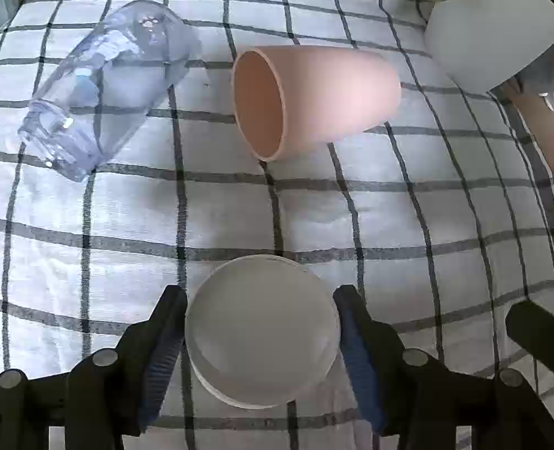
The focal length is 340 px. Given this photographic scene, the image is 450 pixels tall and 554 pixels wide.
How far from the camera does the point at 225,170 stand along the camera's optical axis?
0.748 ft

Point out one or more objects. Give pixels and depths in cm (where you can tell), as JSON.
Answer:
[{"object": "pink cup", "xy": [314, 100], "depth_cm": 18.8}, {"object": "checked cloth", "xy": [42, 274], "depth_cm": 17.8}, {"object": "clear glass", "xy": [109, 91]}, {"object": "checked band", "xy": [293, 421]}]

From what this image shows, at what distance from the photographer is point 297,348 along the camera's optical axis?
0.113 m

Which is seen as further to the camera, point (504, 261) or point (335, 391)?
point (504, 261)

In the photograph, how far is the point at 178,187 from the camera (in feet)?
0.713

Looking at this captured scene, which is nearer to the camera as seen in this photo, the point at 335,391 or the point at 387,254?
the point at 335,391

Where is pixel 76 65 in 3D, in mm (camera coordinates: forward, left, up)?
(158, 116, 93)

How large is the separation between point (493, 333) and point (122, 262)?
11.24 inches

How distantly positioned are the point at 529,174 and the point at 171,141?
36.7 cm

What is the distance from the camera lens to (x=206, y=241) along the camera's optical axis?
0.210 meters

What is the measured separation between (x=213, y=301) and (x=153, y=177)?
13.0 centimetres

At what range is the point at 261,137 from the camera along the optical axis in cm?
23.2

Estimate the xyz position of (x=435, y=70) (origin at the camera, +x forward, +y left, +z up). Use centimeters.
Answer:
(32.0, -17.8, 16.7)

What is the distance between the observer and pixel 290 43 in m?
0.286

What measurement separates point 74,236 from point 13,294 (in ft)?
0.196

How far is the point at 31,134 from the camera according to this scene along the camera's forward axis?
0.153 meters

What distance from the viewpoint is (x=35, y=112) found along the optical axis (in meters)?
0.153

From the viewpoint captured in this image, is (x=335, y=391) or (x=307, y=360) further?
(x=335, y=391)
